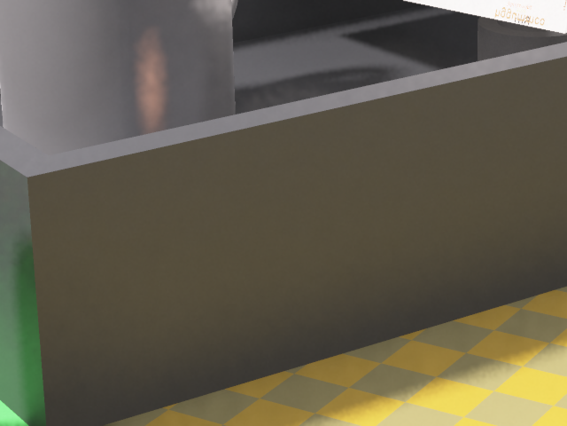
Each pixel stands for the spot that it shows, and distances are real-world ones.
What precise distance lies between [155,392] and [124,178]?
0.064 meters

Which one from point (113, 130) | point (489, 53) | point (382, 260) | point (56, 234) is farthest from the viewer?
point (489, 53)

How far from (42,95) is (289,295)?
0.604ft

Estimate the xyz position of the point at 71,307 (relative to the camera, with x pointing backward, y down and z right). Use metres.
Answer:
(-0.506, 0.025, -0.056)

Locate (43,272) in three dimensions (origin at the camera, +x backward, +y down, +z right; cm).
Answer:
(-49.8, 1.5, -6.2)

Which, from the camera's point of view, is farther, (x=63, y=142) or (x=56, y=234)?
(x=63, y=142)

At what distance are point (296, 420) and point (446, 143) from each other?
3.72 inches

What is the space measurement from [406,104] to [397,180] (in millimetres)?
23

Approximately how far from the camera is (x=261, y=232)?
20.96 inches

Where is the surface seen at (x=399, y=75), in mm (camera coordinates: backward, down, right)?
(-804, -57, 48)

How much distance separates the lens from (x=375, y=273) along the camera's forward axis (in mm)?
559

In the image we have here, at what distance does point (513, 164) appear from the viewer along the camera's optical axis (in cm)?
57.5

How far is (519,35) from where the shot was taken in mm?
788

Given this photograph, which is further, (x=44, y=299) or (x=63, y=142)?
(x=63, y=142)

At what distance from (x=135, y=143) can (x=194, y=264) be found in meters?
0.038

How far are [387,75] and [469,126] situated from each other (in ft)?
0.802

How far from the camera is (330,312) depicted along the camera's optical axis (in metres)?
0.554

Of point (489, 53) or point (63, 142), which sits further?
point (489, 53)

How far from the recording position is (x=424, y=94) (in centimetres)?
54.9

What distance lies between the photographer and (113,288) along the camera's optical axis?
512mm

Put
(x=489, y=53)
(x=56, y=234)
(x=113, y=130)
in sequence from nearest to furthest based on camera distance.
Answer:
(x=56, y=234)
(x=113, y=130)
(x=489, y=53)

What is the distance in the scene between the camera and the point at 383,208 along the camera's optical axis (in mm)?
553

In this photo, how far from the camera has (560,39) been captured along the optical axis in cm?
78.6
